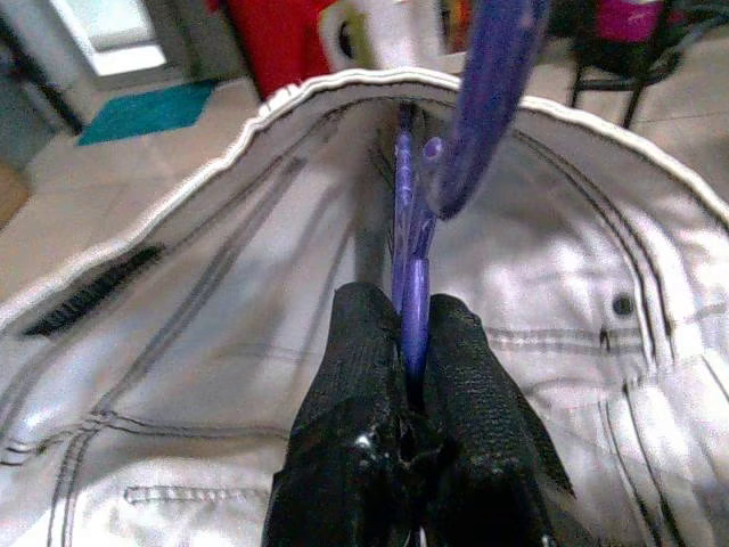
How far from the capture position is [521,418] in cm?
6.0

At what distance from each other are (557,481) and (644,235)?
7.6cm

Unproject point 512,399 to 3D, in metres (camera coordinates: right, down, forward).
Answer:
(0.020, 0.018, 0.062)

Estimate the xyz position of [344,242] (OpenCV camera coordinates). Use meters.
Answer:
(-0.006, -0.008, 0.139)

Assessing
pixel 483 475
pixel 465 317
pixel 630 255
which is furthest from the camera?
pixel 630 255

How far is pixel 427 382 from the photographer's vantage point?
0.227ft

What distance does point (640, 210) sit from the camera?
4.45 inches

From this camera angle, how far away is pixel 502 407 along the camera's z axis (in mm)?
60

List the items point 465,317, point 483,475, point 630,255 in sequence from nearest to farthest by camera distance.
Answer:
point 483,475 < point 465,317 < point 630,255

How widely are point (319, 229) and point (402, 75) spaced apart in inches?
1.99

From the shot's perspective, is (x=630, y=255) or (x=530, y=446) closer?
(x=530, y=446)

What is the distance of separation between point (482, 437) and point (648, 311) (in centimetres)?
8.0

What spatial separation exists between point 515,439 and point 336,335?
0.03 metres

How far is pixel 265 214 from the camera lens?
0.403 ft

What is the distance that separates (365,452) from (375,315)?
0.03 meters

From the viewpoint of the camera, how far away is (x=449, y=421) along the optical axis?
0.06 metres

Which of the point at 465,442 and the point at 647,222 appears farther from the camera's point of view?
the point at 647,222

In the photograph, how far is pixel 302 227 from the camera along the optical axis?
0.13 meters

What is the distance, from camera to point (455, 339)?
71 millimetres

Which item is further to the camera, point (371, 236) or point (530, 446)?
point (371, 236)

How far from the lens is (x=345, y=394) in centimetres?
6.1

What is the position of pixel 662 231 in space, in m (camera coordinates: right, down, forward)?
(0.072, -0.009, 0.111)
